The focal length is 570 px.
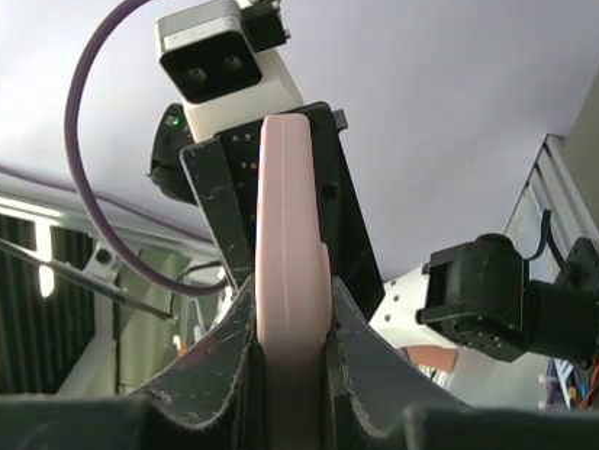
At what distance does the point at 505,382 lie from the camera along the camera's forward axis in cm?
68.3

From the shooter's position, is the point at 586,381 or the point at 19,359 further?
the point at 19,359

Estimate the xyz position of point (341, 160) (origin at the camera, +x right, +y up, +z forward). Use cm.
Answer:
(2.0, 3.1, 26.9)

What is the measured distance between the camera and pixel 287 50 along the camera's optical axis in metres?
0.699

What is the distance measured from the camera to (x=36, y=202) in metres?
0.893

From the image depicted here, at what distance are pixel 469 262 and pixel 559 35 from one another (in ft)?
1.111

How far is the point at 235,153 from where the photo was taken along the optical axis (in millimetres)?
254

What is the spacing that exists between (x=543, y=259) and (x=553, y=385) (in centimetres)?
15.3

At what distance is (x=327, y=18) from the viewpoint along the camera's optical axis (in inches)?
26.39

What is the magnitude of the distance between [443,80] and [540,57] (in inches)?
4.50

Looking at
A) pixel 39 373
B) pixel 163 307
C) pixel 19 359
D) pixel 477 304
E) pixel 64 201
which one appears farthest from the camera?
pixel 39 373

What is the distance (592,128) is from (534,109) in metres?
0.111

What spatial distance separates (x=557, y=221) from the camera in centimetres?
62.8

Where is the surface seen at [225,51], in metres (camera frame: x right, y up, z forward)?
(-0.030, 0.071, 0.230)

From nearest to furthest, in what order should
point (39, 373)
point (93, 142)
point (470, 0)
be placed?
point (470, 0), point (93, 142), point (39, 373)

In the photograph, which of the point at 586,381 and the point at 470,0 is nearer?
the point at 586,381

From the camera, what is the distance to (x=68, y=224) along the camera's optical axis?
0.898m

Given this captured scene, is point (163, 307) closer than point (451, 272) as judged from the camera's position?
No

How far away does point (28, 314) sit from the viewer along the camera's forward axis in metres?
3.745

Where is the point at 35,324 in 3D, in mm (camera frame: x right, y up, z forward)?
(-1766, -663, 3854)

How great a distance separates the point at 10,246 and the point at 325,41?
512 millimetres

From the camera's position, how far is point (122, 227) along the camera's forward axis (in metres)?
0.882

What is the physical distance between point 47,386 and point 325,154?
14.955ft
